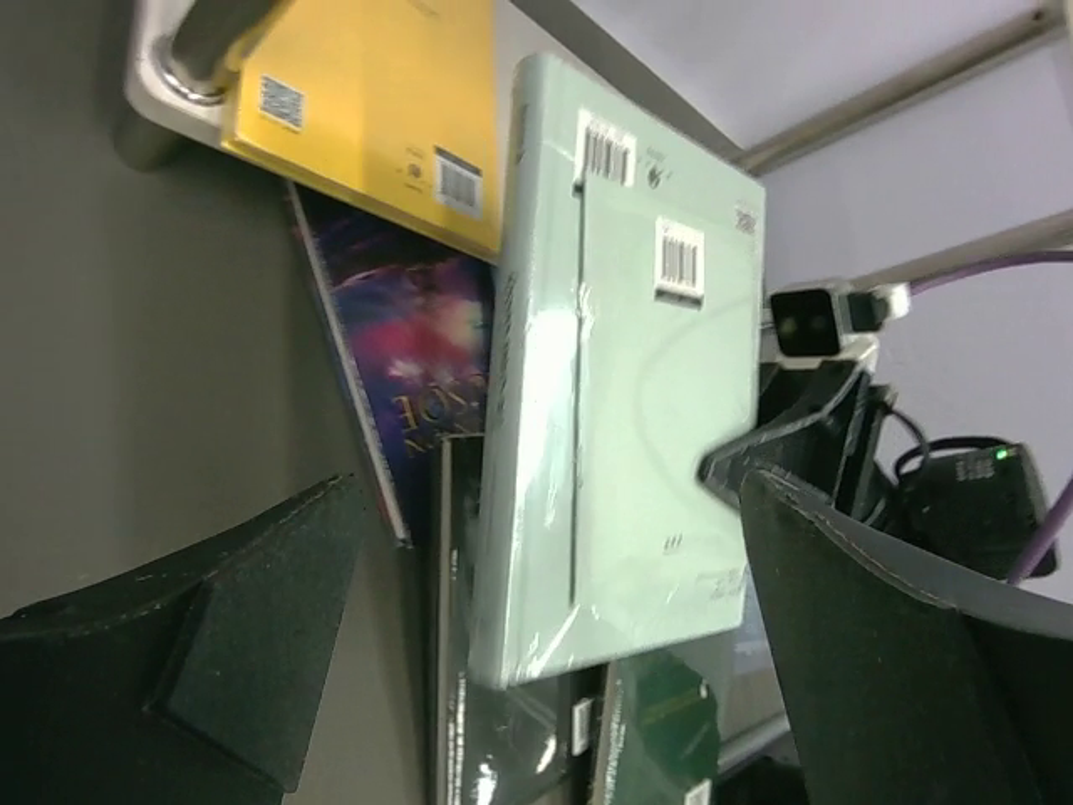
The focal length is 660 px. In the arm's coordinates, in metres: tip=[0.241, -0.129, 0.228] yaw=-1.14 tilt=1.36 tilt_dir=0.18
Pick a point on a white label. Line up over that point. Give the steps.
White label: pixel (606, 151)
Where the gripper would land: (189, 567)
Error right in the picture ≈ 0.050 m
Error up in the picture ≈ 0.140 m
Picture right, in the arm's axes = (cos(yaw), sin(yaw)) = (cos(-1.14), sin(-1.14)) = (0.418, -0.909)
Picture up, in the arm's axes = (-sin(yaw), cos(yaw)) = (0.909, 0.418)
Move = error right × picture right + error up × picture up = 0.050 × (0.418, -0.909) + 0.140 × (0.909, 0.418) = (0.148, 0.013) m
Goal = tip + move = (0.241, -0.129) + (0.148, 0.013) = (0.389, -0.116) m
Distance to move = √(0.148² + 0.013²) = 0.149 m
Lined up already (within 0.02 m)? 0.149 ≥ 0.02, so no
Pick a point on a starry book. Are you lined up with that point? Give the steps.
Starry book: pixel (404, 301)
Where the gripper would land: (189, 567)
Error right in the picture ≈ 0.081 m
Error up in the picture ≈ 0.157 m
Picture right, in the arm's axes = (cos(yaw), sin(yaw)) = (cos(-1.14), sin(-1.14)) = (0.418, -0.909)
Picture up, in the arm's axes = (-sin(yaw), cos(yaw)) = (0.909, 0.418)
Move = error right × picture right + error up × picture up = 0.081 × (0.418, -0.909) + 0.157 × (0.909, 0.418) = (0.177, -0.008) m
Goal = tip + move = (0.241, -0.129) + (0.177, -0.008) = (0.418, -0.137) m
Distance to move = √(0.177² + (-0.008)²) = 0.177 m
Lined up (within 0.02 m)? 0.177 ≥ 0.02, so no
